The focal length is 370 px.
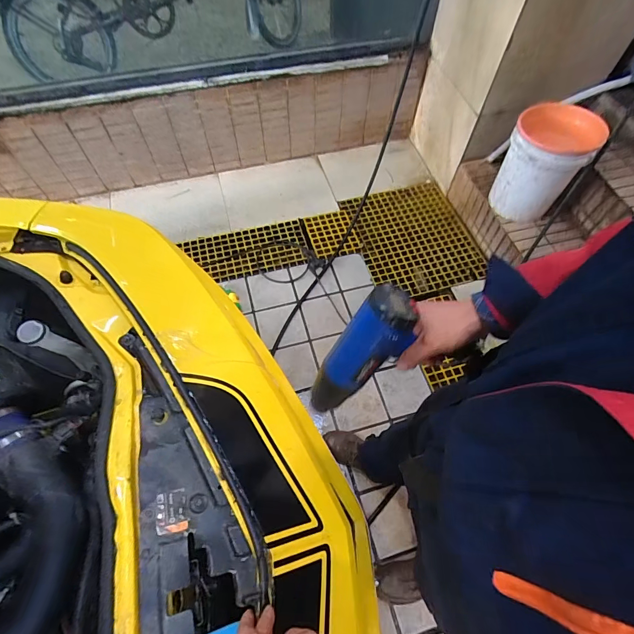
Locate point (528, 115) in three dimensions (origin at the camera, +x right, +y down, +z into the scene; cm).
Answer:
(82.7, -78.8, 143.9)

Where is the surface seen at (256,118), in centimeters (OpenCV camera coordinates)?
(-33.3, -108.9, 201.7)

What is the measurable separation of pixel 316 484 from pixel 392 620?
0.875m

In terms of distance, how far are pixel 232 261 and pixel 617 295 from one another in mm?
1780

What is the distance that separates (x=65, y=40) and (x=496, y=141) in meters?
2.147

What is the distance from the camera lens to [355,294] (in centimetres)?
175.1

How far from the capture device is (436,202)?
6.533 feet

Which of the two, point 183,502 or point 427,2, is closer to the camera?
point 183,502

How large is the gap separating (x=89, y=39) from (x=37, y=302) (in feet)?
5.669

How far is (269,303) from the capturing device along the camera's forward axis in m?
1.726

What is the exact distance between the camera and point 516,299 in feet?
1.462

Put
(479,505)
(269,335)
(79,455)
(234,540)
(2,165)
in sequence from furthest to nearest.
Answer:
1. (2,165)
2. (269,335)
3. (79,455)
4. (234,540)
5. (479,505)

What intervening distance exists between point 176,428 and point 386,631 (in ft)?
3.442

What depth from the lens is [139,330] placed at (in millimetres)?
726

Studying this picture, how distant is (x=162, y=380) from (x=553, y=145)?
155.8 cm

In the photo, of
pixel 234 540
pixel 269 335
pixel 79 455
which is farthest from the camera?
pixel 269 335

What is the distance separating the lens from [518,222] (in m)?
1.670

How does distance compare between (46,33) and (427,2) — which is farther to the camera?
(46,33)

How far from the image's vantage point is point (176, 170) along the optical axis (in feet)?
7.198

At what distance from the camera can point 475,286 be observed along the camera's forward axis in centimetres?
175.0

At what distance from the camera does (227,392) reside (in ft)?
2.263

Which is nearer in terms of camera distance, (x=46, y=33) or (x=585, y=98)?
(x=585, y=98)

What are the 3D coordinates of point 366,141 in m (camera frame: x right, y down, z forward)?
(0.298, -1.047, 2.203)
